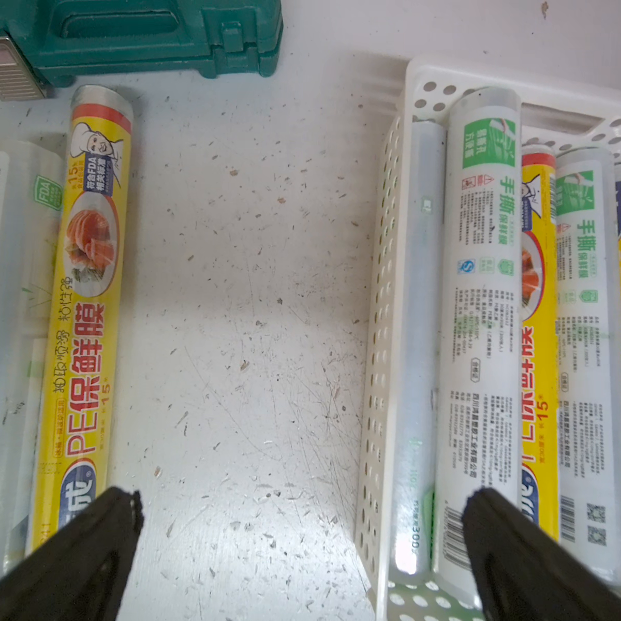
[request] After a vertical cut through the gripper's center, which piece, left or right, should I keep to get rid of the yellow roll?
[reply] right
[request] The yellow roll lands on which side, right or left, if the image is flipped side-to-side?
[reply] right
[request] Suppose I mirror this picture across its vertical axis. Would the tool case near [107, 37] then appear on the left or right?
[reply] right
